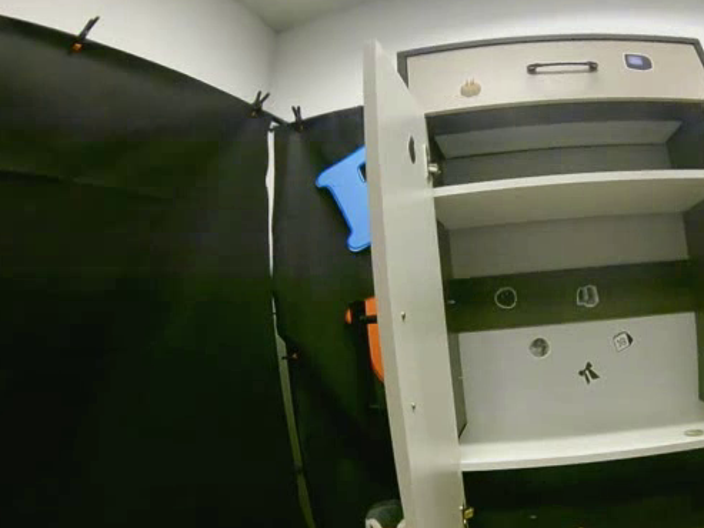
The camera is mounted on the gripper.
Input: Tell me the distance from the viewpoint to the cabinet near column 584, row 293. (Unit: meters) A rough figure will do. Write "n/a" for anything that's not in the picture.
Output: 0.77m.
